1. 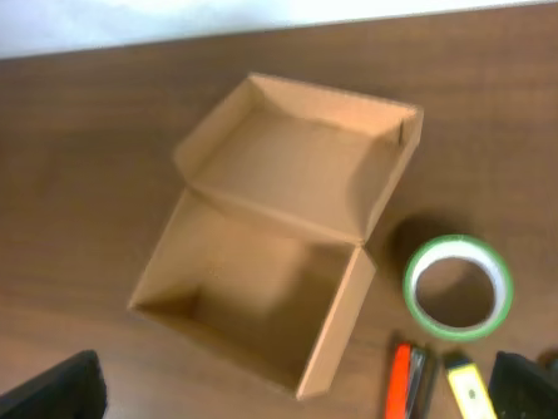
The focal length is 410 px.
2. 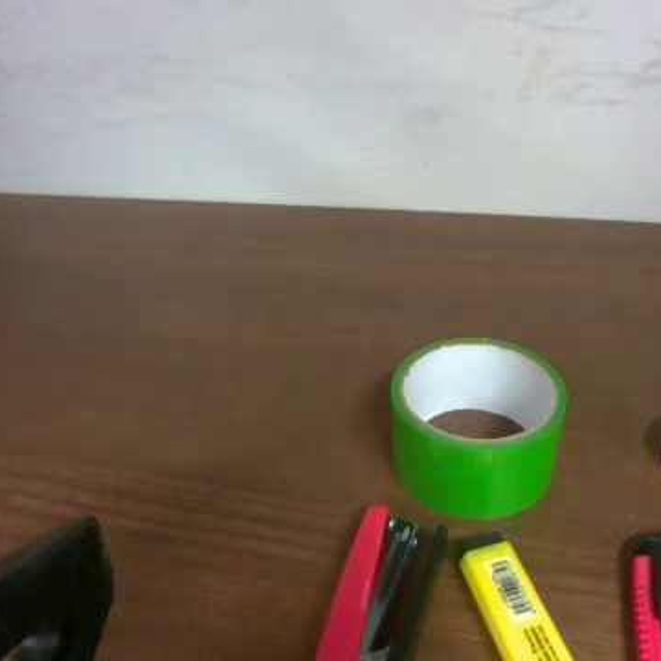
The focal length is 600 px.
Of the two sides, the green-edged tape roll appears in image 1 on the right.
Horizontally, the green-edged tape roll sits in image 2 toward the right.
